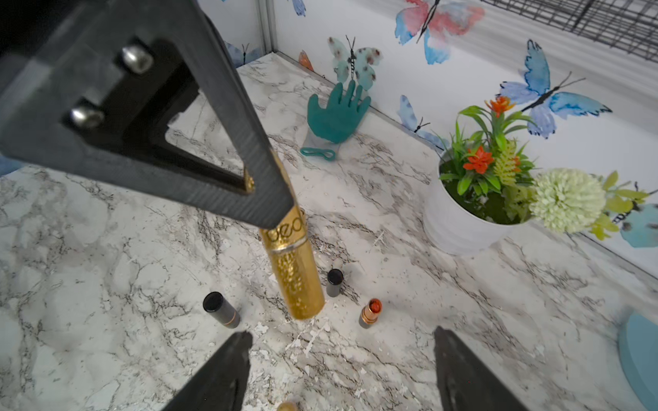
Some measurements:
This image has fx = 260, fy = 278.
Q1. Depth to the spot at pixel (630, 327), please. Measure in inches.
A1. 13.1

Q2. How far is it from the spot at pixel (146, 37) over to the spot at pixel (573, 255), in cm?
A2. 56.1

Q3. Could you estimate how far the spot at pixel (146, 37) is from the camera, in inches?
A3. 2.4

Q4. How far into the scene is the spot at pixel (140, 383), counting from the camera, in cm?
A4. 29.0

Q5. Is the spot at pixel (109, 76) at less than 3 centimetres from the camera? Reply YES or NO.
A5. NO.

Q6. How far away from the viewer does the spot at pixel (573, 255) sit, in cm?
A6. 40.3

